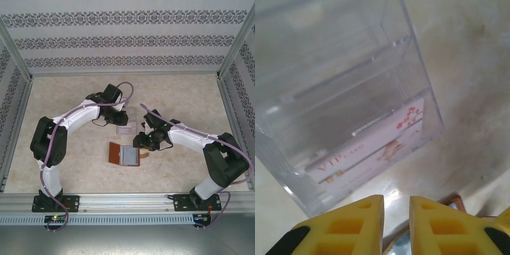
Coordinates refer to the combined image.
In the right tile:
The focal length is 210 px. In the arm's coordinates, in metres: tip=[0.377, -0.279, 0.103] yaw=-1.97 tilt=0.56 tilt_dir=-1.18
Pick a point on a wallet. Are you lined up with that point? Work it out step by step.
Wallet: at (454, 201)
Spot straight below the gripper: (355, 164)
Offset right in the image ≈ 0.099 m
Offset up in the image ≈ -0.045 m
Image right, in the arm's axes = (cos(yaw), sin(yaw)) = (cos(-1.97), sin(-1.97)) = (-0.389, -0.921)
Image up, in the arm's axes = (-sin(yaw), cos(yaw)) = (0.921, -0.389)
Move = offset right × image right + offset up × image up = 0.099 × (-0.389, -0.921) + (-0.045) × (0.921, -0.389) = (-0.080, -0.074) m
Target = tip + move = (0.377, -0.279) + (-0.080, -0.074) = (0.297, -0.353) m
Length of the move = √((-0.080)² + (-0.074)²) = 0.109 m
Lined up (within 0.02 m)? 0.109 ≥ 0.02, so no
